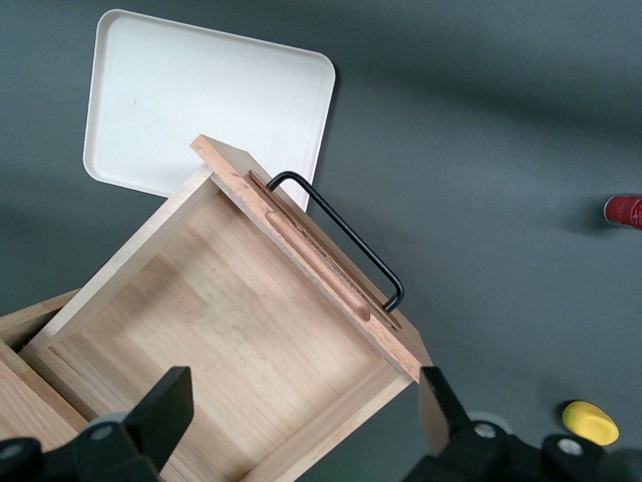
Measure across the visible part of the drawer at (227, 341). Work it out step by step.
Physical size ≈ 28.5 cm
Edges: (124, 245), (337, 444)
Apparent size = √((337 − 124)² + (444 − 245)²) = 291 px
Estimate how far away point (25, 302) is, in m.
0.70
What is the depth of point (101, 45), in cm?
60.2
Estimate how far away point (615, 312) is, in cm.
60.6
